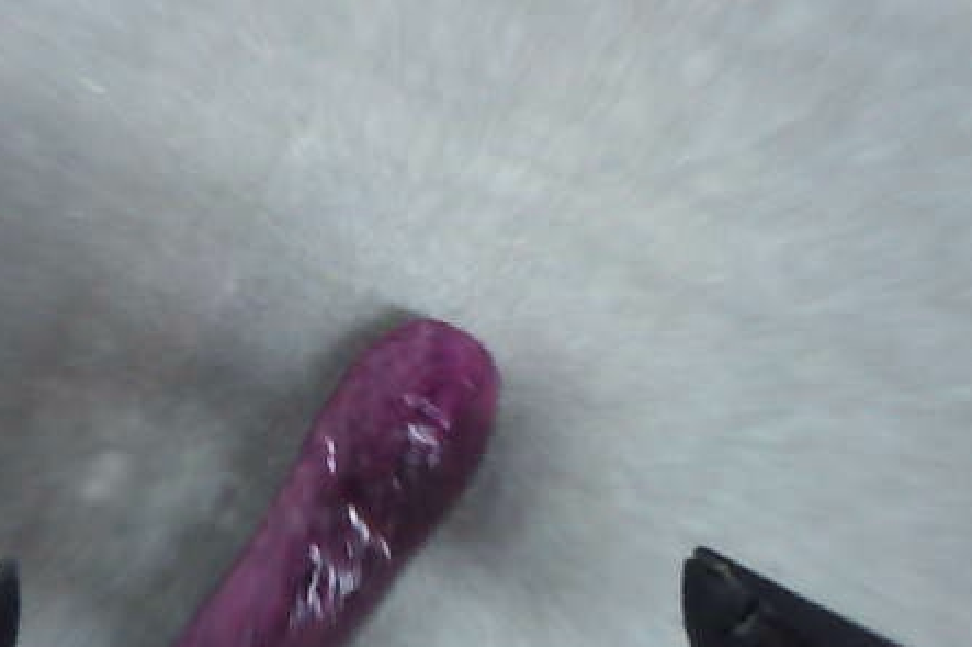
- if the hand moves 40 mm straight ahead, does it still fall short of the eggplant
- yep
